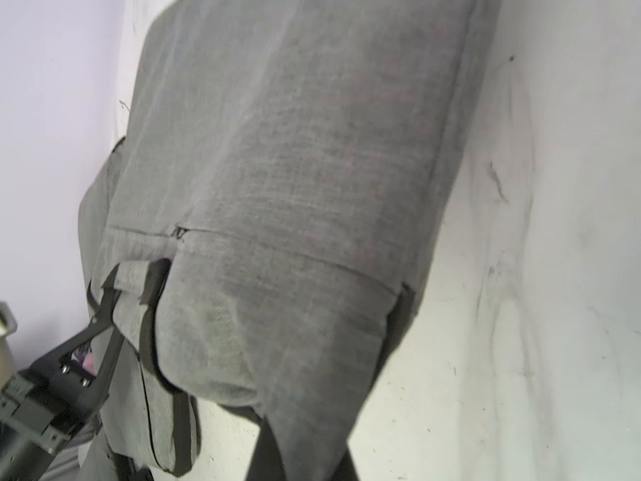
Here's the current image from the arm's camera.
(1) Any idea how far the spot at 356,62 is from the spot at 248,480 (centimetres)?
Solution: 10.2
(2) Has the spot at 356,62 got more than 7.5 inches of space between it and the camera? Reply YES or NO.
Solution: NO
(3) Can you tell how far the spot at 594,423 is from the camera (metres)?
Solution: 0.160
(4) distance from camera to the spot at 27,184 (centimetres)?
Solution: 53.2
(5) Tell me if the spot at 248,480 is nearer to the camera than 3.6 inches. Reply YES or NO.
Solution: YES
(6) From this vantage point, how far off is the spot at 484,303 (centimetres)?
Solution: 18.5
